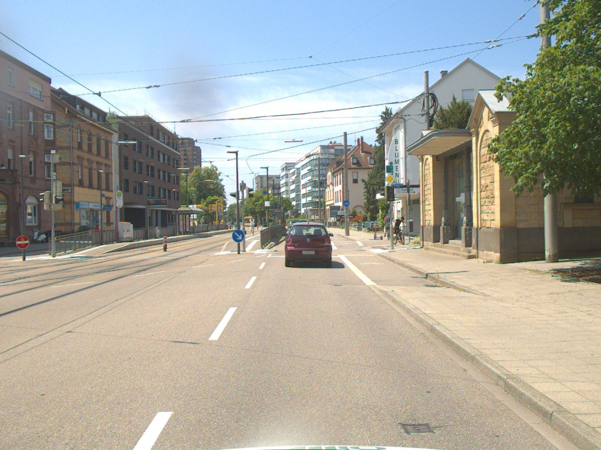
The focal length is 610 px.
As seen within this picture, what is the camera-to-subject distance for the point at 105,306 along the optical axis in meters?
11.1

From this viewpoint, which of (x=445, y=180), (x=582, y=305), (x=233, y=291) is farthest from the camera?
(x=445, y=180)

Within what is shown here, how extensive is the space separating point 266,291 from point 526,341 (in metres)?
6.54

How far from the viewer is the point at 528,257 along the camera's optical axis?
18260mm

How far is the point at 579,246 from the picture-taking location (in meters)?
18.8

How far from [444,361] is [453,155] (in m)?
20.9

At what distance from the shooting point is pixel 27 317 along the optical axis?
10.2 m

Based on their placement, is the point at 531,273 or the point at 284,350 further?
the point at 531,273

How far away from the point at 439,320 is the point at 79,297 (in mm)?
7696

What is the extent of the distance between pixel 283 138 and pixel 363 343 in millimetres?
49710

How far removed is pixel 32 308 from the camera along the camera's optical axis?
1130 cm

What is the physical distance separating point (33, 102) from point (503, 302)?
168 feet

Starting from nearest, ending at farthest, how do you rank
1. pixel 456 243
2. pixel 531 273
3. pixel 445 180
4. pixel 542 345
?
1. pixel 542 345
2. pixel 531 273
3. pixel 456 243
4. pixel 445 180

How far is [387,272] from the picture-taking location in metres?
18.0

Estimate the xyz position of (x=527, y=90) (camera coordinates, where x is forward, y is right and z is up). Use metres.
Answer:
(13.29, 4.99, 2.83)

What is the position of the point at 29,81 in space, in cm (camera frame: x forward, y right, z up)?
(5196, -2319, 1166)

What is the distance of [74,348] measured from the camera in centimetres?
737

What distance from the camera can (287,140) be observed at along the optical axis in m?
56.4

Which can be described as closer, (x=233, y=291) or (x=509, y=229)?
(x=233, y=291)

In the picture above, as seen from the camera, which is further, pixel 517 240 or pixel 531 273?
pixel 517 240

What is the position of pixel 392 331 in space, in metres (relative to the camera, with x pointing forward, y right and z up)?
(8.40, 1.27, -1.40)

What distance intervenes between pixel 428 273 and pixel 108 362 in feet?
39.7

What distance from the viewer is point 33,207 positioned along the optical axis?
5313cm
